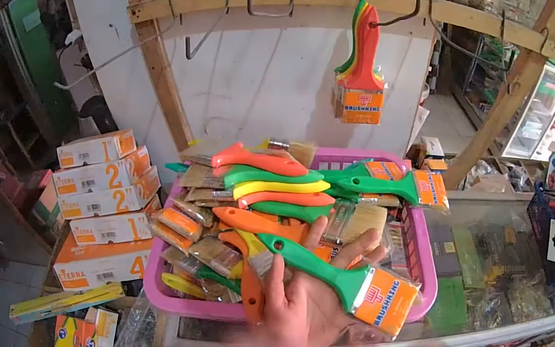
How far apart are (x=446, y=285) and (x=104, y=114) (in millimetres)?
978

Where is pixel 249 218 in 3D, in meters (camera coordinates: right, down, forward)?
(-0.038, 0.060, 0.399)

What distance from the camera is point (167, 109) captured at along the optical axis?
606mm

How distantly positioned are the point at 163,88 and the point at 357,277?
50.3cm

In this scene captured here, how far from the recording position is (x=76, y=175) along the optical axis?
1.869ft

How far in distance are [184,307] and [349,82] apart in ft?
1.265

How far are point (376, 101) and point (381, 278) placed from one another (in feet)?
0.865

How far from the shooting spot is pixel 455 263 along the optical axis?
2.120 feet

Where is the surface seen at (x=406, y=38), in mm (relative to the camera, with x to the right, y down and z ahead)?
(221, -253, 467)

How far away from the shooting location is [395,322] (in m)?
0.281

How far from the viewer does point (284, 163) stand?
401 millimetres

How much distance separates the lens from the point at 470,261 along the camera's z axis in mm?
653

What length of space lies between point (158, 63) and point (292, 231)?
1.337 feet

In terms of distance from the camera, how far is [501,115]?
0.525 m

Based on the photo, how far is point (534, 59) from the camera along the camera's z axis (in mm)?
407

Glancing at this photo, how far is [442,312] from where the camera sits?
577 mm

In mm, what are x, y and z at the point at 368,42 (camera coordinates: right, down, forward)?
(116, -181, 366)
